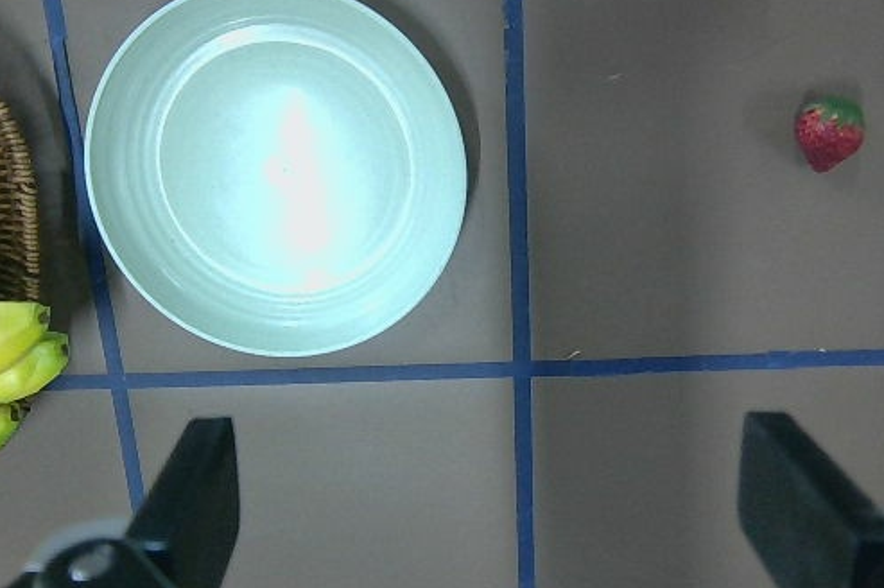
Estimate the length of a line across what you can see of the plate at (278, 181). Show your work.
Real size ~ 19.6 cm
Edges: (85, 167), (465, 167)
Size in pixels = 465 - 85 = 380 px
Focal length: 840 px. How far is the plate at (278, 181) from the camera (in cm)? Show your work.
Depth = focal length * real size / size in pixels = 840 * 19.6 / 380 = 43.3 cm
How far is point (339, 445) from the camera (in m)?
0.500
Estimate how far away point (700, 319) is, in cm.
46.6
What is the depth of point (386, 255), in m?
0.451
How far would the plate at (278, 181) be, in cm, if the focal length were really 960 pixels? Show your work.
Depth = focal length * real size / size in pixels = 960 * 19.6 / 380 = 49.5 cm
